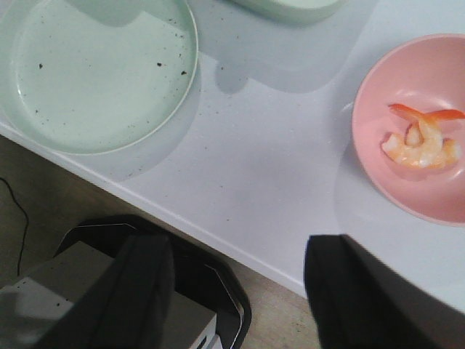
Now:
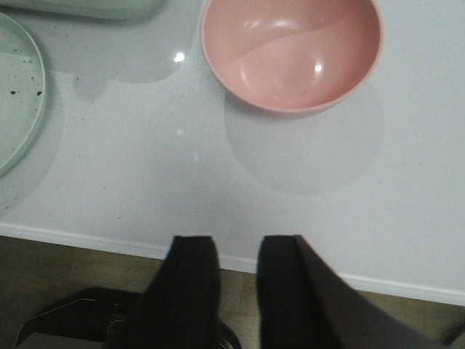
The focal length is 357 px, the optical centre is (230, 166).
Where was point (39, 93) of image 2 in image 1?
[183, 73]
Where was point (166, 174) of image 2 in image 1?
[280, 192]
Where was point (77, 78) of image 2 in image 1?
[222, 68]
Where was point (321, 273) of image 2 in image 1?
on the gripper
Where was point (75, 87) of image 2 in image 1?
[217, 76]
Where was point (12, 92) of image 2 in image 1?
[159, 64]
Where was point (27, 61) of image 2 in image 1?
[179, 35]
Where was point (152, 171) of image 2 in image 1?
[268, 184]
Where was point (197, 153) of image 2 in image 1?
[315, 181]
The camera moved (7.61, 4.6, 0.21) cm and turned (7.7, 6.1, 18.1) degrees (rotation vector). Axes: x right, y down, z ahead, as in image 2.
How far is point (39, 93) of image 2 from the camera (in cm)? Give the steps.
In image 1: (183, 73)
Lens distortion: small
With the camera's turn undone = (183, 73) rotated by (-7.7, -6.1, -18.1) degrees = (126, 145)
Parallax in x = 126 − 39 = 87 px
Pixels from centre = 126 − 230 = -104 px
Depth = (focal length × move right − pixels from centre × move ahead) / parallax = (357 × 7.61 − (-104) × 0.21) / 87 = (2716.77 − (-21.84)) / 87 = 2738.61 / 87 = 31.5 cm
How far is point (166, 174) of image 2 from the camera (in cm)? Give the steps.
In image 1: (280, 192)
Lens distortion: small
With the camera's turn undone = (280, 192) rotated by (-7.7, -6.1, -18.1) degrees = (256, 229)
Parallax in x = 256 − 166 = 90 px
Pixels from centre = 256 − 230 = 26 px
Depth = (focal length × move right − pixels from centre × move ahead) / parallax = (357 × 7.61 − 26 × 0.21) / 90 = (2716.77 − 5.46) / 90 = 2711.31 / 90 = 30.1 cm
